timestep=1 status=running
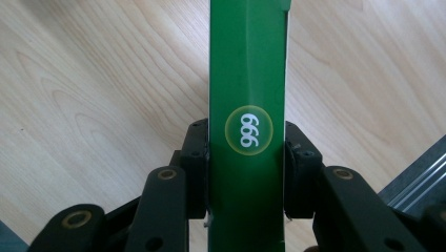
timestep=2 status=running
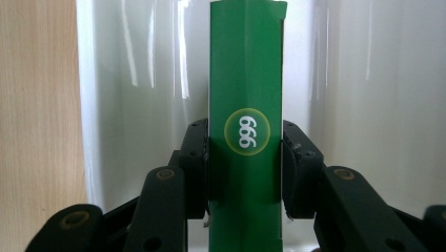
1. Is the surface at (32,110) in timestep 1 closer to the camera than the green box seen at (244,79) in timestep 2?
no
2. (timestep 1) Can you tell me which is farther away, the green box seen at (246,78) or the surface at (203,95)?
surface at (203,95)
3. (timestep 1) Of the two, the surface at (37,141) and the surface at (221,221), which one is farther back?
surface at (37,141)
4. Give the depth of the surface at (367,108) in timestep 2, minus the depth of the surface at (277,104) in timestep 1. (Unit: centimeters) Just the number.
14.0
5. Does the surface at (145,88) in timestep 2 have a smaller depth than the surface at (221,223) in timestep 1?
no
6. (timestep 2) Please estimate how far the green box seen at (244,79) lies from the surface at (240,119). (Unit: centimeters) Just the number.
1.5
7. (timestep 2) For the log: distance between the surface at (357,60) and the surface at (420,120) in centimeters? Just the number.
8.9
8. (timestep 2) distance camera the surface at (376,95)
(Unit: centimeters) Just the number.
22.6
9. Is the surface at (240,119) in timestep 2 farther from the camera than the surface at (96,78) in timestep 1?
no
